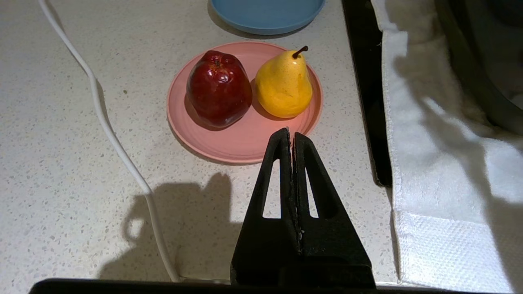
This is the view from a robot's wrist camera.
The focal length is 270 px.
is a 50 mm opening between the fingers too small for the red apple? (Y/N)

Y.

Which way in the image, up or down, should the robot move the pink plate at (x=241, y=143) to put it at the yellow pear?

Up.

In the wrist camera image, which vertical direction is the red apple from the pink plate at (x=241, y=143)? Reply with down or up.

Up.

